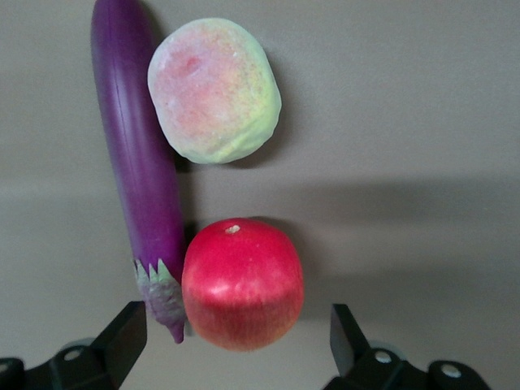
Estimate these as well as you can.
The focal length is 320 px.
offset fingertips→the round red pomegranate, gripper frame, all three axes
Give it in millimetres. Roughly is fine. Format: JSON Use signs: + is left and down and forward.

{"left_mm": -1, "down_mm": -17, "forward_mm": 1}

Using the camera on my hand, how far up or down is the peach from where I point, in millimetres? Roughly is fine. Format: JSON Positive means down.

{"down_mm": -110}

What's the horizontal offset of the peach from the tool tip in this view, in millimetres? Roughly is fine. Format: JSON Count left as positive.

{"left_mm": 12}

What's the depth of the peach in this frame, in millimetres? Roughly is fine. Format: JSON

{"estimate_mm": 152}

